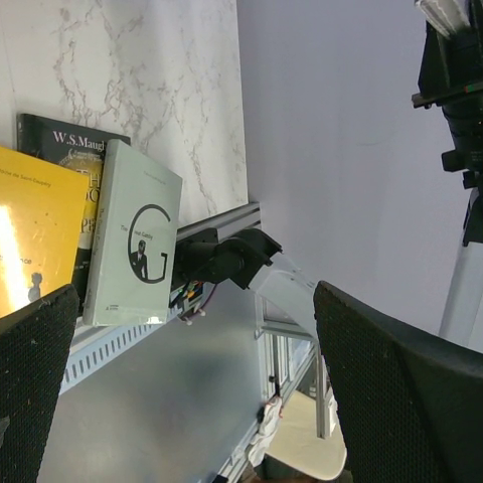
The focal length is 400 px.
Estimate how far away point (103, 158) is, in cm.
46.6
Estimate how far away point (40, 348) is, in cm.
11.7
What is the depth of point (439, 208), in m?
0.700
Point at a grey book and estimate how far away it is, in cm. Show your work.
Pixel: (135, 236)
Endpoints: (123, 324), (147, 157)
Size in pixels = √((147 - 123)² + (324 - 157)²) = 169 px
Physical size ≈ 21.2 cm
Distance = focal length · physical size / size in pixels = 400 · 21.2 / 169 = 50.2 cm
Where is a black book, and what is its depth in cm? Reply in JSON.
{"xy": [74, 146], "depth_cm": 43.1}
